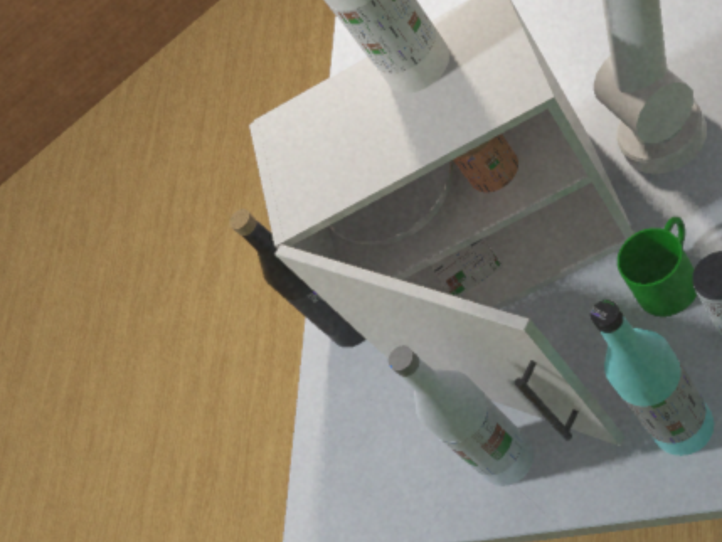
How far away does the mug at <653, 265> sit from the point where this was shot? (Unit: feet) It's roughly 4.9 feet from the lens.
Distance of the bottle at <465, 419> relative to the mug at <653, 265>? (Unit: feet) About 1.2 feet.
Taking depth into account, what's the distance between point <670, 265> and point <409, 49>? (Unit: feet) The distance is about 1.5 feet.
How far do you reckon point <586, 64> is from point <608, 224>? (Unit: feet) Roughly 1.0 feet in a straight line.
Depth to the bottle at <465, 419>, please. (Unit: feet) About 4.3 feet from the camera.
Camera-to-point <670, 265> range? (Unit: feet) 4.9 feet from the camera.
